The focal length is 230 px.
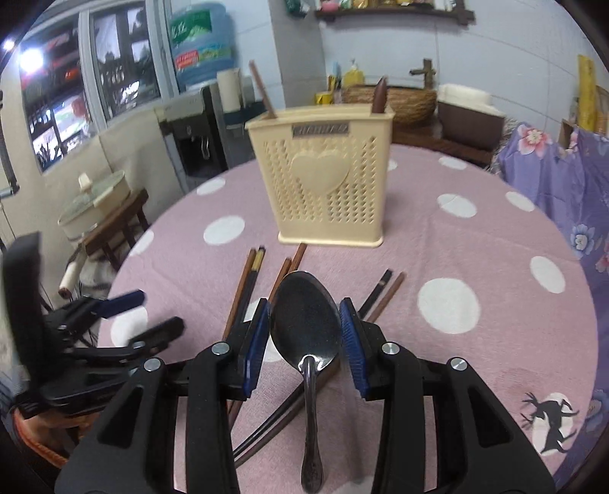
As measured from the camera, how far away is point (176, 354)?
192 mm

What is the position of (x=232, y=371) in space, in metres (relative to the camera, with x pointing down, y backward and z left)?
(0.044, -0.071, 0.025)

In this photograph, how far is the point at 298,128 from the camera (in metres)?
0.19

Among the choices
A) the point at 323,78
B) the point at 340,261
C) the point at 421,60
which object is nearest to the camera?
the point at 340,261

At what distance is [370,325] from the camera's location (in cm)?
9.4

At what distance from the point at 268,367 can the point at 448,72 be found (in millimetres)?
1231

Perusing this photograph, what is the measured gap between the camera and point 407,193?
1.173 feet

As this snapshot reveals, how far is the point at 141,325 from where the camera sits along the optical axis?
22.0 cm

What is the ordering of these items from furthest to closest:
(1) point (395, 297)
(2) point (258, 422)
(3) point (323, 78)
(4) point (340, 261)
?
(3) point (323, 78) → (4) point (340, 261) → (1) point (395, 297) → (2) point (258, 422)

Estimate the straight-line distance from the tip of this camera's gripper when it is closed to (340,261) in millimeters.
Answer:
140

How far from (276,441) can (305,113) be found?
322mm

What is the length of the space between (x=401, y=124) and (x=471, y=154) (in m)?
0.26

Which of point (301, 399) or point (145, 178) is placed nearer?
point (301, 399)

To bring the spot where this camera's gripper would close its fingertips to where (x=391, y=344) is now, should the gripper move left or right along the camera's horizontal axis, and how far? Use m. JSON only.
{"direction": "right", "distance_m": 0.031}

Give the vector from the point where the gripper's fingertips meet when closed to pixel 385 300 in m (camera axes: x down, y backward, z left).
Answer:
(0.016, -0.081, -0.076)

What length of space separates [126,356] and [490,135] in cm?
84.6

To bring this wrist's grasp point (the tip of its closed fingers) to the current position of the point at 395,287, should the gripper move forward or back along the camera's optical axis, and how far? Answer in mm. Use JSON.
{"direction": "forward", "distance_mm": 91}

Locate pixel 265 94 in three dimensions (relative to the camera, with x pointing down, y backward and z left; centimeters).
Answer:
(-18.1, -23.6, 4.7)

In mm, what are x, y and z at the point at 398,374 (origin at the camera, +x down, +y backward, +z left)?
(41, -62, -30)

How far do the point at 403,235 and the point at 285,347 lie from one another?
0.23 m

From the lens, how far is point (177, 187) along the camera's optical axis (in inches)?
40.47

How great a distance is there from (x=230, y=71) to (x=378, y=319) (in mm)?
870

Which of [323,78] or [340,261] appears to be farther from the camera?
[323,78]

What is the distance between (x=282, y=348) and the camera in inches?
4.21

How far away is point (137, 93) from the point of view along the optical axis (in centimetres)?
71.4

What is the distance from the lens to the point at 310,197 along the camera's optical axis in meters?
0.25

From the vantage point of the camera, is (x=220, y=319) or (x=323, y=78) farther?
(x=323, y=78)
